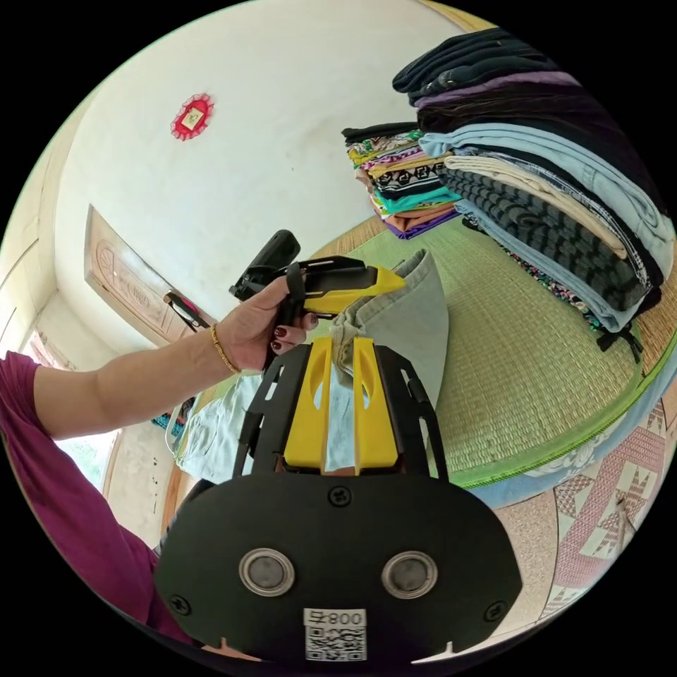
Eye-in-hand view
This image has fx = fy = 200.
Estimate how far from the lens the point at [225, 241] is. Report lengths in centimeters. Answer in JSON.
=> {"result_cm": 95.1}
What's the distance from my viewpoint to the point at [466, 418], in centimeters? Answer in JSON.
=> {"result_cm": 19.7}
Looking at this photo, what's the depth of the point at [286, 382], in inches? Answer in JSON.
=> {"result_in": 3.4}
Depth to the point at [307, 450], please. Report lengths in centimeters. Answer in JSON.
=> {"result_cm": 6.2}
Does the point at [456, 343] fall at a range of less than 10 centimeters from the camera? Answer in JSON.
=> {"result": false}
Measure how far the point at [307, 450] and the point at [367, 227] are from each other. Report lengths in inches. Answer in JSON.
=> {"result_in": 37.2}
